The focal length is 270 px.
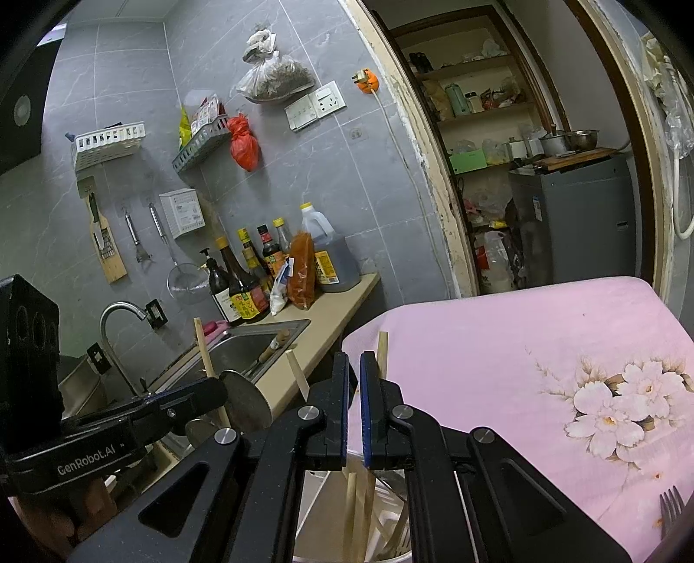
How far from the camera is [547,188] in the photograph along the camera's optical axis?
2.331ft

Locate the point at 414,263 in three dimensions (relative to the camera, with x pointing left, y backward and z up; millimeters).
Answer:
(-176, -699, 78)

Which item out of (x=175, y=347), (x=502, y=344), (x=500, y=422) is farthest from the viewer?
(x=175, y=347)

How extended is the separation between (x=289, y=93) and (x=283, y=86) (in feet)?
0.107

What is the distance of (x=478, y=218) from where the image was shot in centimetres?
163.7

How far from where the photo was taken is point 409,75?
1.748ft

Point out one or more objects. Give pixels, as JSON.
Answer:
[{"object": "fork", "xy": [669, 504]}]

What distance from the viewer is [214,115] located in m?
0.631

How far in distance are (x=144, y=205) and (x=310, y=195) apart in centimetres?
55.8

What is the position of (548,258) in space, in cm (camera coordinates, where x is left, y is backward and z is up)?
(-83.6, -88.3, 14.2)

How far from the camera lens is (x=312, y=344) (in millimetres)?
505

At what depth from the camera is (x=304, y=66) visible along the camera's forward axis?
52.9cm

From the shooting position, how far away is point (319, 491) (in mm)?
115

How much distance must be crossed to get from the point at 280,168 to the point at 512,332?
72.3cm

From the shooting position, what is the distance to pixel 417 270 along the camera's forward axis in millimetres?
707

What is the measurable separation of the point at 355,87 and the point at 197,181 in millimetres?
662

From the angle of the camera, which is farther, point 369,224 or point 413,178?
point 369,224

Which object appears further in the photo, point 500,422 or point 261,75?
point 261,75
